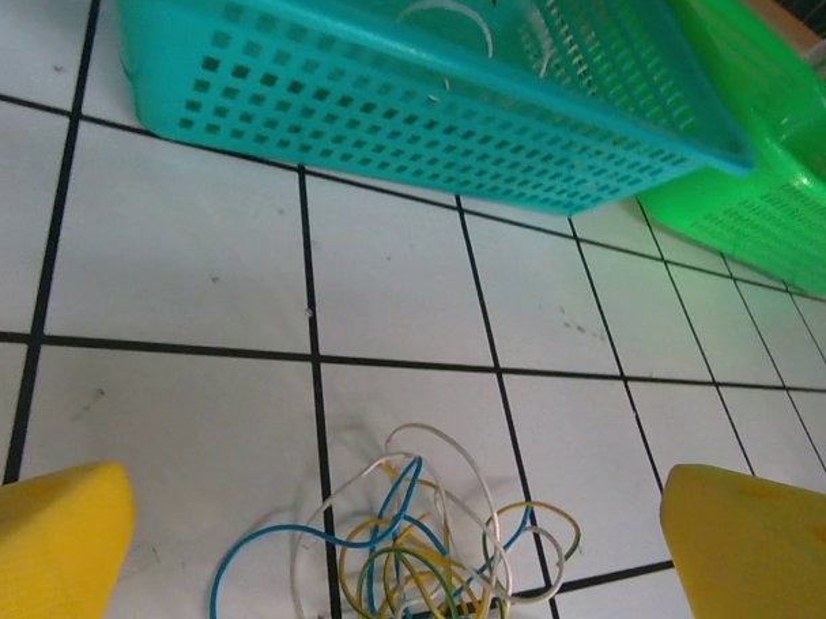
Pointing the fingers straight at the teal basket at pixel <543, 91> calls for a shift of 2.2 inches to the right and 2.0 inches up.
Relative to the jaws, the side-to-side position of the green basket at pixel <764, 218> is 10.3 inches to the right.
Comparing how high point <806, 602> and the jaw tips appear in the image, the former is lower.
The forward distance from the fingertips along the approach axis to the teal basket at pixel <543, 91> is 5.8 inches.
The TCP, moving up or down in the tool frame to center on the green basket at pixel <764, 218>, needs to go 1.8 inches down.
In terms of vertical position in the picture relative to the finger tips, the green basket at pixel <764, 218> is further up.
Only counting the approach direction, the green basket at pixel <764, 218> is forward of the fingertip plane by 11.5 inches.
